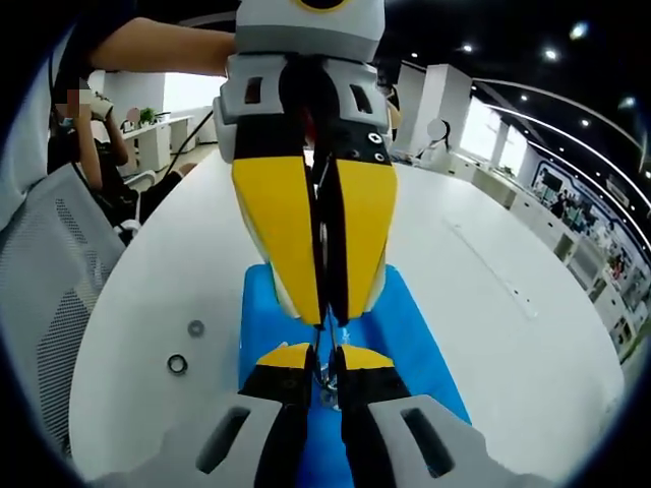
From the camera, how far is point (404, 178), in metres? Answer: 0.632 metres
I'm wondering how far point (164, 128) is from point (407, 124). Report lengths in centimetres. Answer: 461.0 centimetres
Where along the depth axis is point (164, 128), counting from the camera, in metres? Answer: 2.227 metres
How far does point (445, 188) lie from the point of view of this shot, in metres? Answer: 0.658 metres
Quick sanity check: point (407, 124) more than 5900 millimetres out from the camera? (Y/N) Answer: N
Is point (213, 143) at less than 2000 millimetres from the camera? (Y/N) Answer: N
